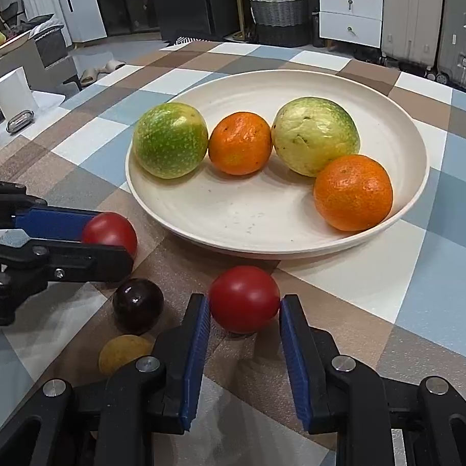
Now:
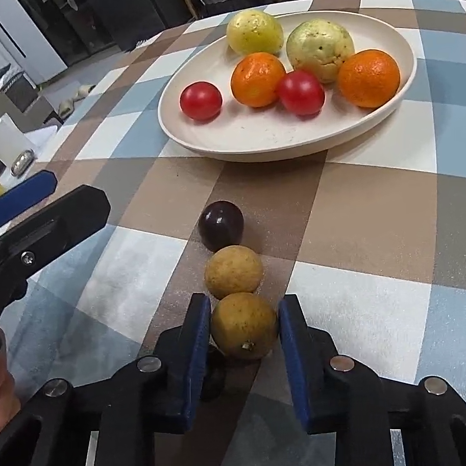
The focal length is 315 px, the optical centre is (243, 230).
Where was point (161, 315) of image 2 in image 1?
[59, 364]
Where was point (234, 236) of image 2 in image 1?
[148, 318]
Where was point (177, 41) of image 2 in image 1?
[199, 57]
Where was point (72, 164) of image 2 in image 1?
[46, 155]
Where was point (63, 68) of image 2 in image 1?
[103, 35]
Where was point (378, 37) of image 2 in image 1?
[395, 130]
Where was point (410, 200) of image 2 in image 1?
[349, 349]
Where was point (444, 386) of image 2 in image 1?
on the gripper
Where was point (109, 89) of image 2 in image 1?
[115, 85]
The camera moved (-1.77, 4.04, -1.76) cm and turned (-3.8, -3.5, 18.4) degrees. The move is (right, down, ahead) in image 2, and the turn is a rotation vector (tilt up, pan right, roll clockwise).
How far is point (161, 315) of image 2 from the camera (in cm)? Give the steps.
Same point in image 1: (59, 364)
Lens distortion: too large to triangulate
Depth by eye ≈ 15.9 cm
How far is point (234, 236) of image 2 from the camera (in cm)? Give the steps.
Same point in image 1: (148, 318)
Lens distortion: too large to triangulate
Depth by eye ≈ 15.5 cm
